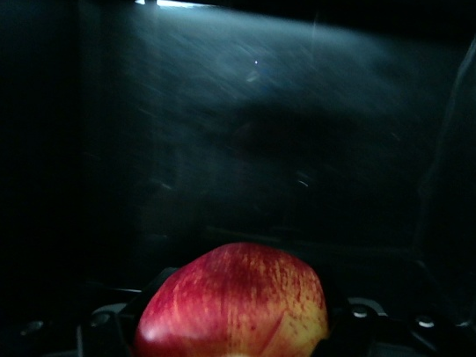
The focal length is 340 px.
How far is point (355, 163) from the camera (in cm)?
23.5
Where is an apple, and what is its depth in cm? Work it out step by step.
Position in the image: (247, 300)
Edges: (151, 299), (324, 299)
Apparent size = 324 - 151 = 173 px
Actual size ~ 5.9 cm
Distance = focal length * actual size / apparent size = 340 * 5.9 / 173 = 11.6 cm
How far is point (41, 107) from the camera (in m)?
0.19
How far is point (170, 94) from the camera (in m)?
0.22
